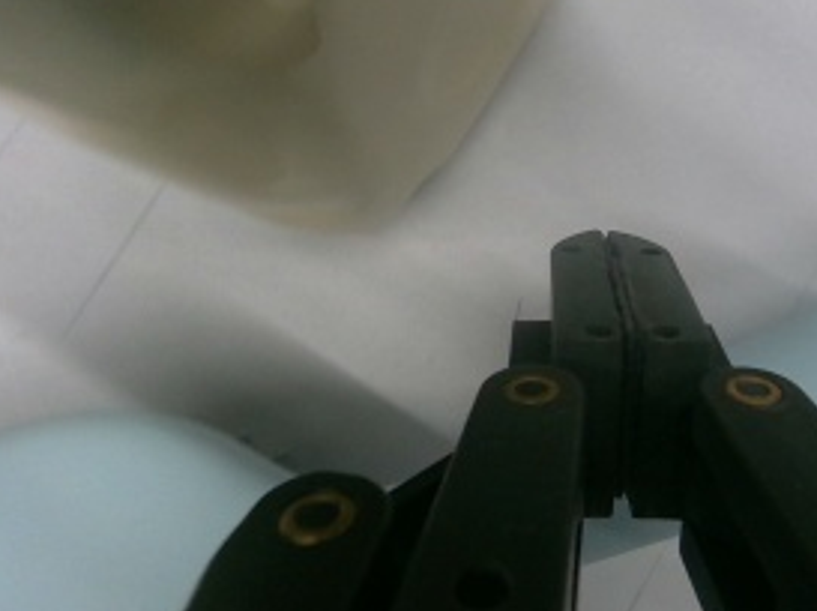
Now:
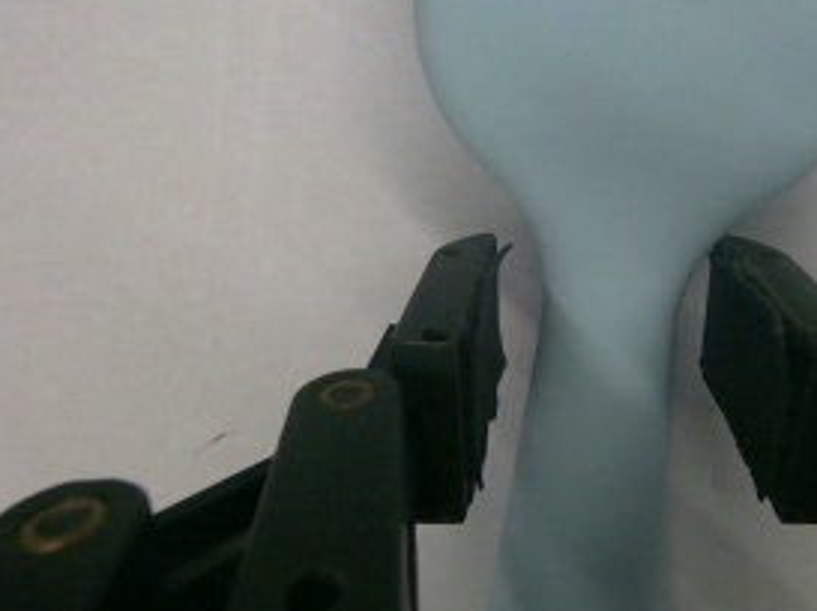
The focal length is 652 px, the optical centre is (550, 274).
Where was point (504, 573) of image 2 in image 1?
out of view
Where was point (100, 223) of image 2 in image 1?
out of view
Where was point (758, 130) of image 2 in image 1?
out of view
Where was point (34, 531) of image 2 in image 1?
on the gripper
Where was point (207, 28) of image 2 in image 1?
out of view
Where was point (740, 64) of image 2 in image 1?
out of view
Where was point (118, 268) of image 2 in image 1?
out of view
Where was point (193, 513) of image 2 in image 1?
on the gripper
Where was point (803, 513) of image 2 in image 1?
on the gripper
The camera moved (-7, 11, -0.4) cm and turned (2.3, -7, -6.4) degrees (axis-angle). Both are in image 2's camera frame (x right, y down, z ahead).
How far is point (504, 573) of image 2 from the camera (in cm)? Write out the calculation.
In image 1: out of view, so can't triangulate
Depth by eye: about 9.8 cm
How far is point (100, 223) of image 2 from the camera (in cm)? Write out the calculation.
In image 1: out of view, so can't triangulate
Depth by eye: about 13.0 cm
